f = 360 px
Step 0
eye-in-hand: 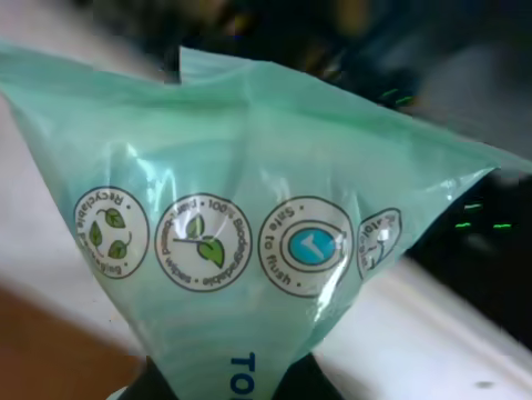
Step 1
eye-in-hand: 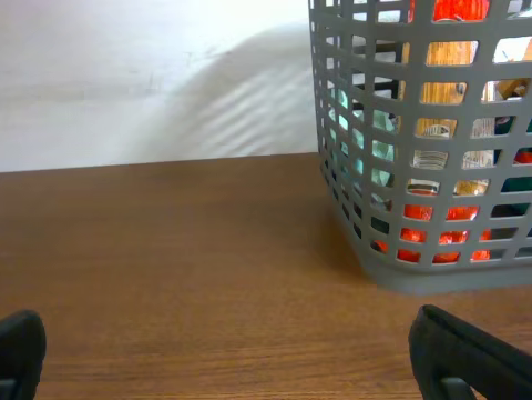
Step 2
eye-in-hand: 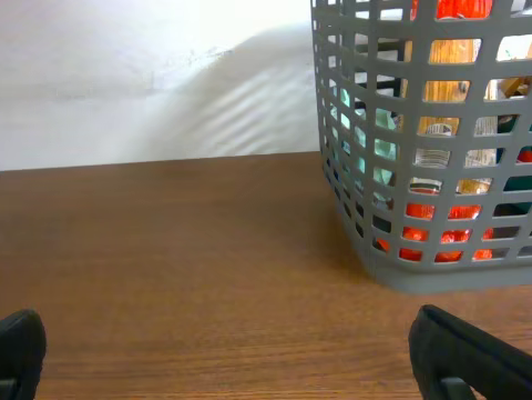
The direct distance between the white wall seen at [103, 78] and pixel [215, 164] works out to 0.222 m.
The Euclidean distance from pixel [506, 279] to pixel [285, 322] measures 0.203 m.
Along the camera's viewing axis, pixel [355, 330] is 0.303 m out.
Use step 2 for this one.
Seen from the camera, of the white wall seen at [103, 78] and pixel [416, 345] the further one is the white wall seen at [103, 78].
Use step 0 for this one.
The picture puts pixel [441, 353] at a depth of 0.524 m.
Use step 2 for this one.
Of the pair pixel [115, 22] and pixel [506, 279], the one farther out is pixel [115, 22].
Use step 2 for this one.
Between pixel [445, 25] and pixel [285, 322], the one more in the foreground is pixel [445, 25].
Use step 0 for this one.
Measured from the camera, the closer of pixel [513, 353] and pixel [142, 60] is pixel [142, 60].
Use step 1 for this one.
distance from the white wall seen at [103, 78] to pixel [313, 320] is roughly 0.475 m
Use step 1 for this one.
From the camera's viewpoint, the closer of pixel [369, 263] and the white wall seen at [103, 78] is pixel [369, 263].
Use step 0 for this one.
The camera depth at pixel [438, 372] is 0.548 m.
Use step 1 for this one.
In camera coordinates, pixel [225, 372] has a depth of 0.271 m.
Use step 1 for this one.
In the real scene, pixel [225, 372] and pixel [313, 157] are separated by 0.411 m, point to point.
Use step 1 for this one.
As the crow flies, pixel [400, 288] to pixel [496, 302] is 0.079 m.
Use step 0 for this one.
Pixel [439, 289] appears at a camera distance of 0.498 m.
